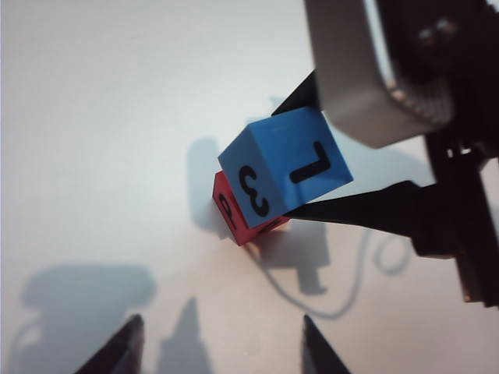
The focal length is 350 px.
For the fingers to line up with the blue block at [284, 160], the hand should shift 2.4 cm to the right.
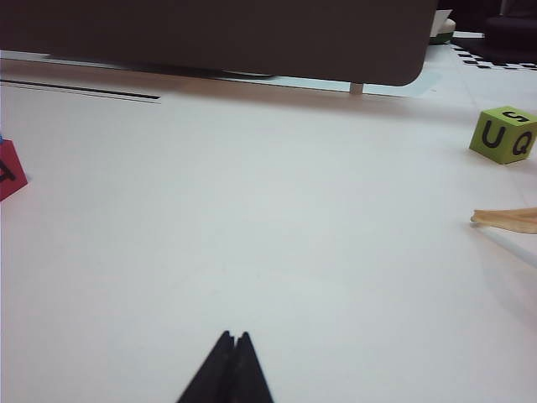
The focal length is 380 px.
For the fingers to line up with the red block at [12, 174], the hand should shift 26.5 cm to the left.
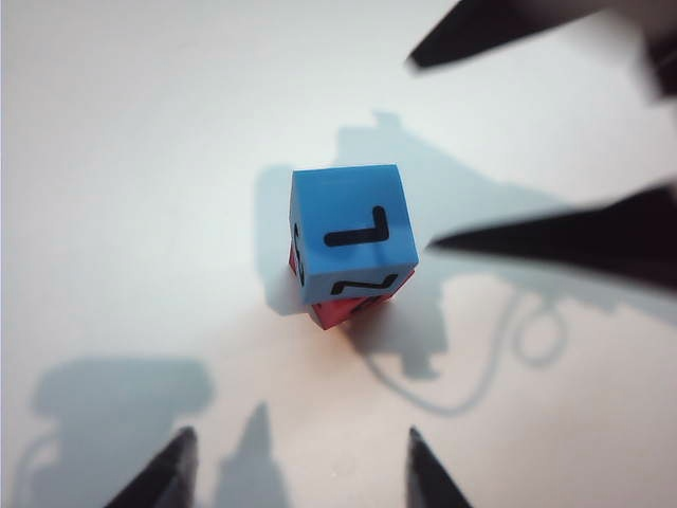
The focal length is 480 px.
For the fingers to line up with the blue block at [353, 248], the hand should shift 1.1 cm to the right.
